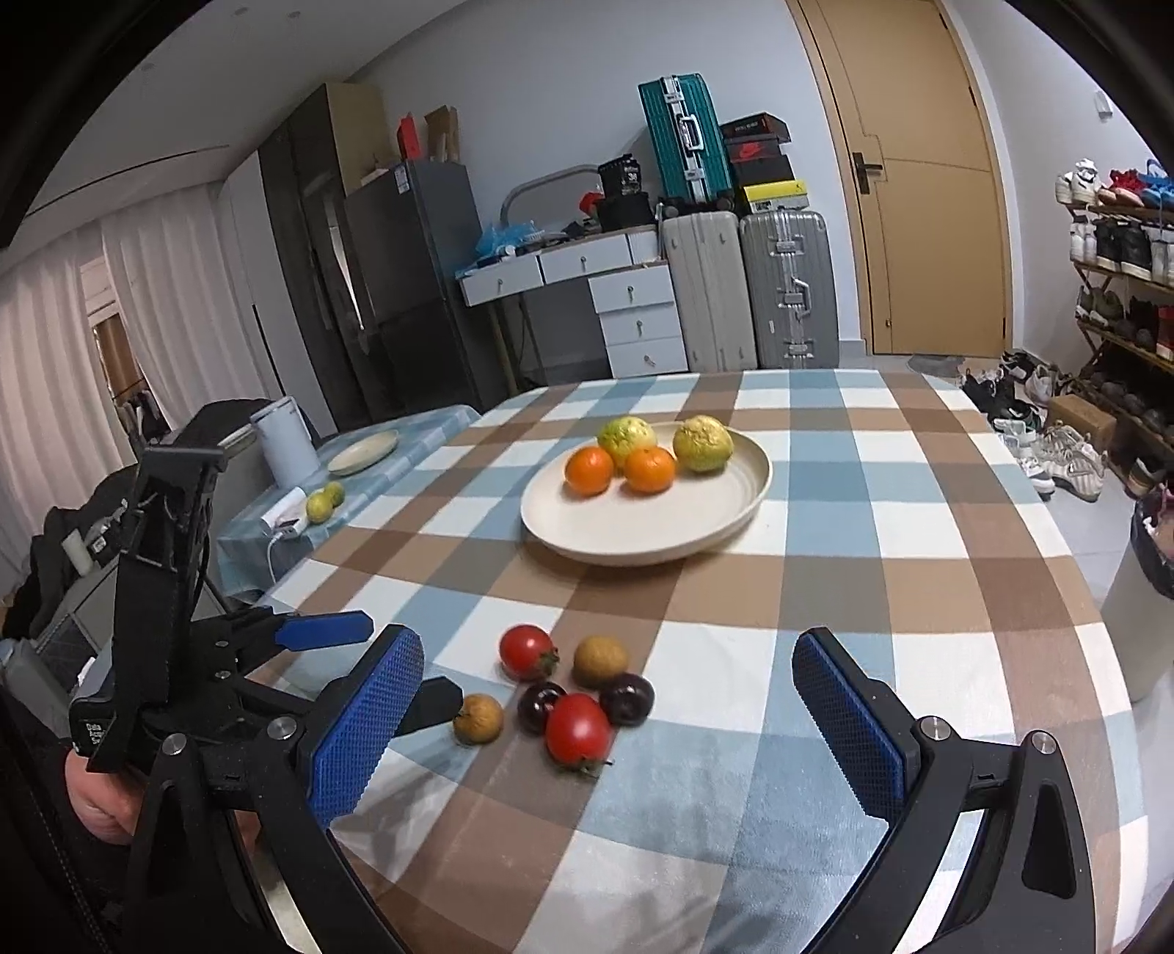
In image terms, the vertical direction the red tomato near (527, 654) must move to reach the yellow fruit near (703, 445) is up.
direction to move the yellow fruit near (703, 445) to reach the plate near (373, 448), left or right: left
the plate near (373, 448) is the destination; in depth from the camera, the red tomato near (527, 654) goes farther
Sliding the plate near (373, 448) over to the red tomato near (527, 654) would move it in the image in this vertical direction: down.
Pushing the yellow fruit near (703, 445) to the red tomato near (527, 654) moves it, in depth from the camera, closer
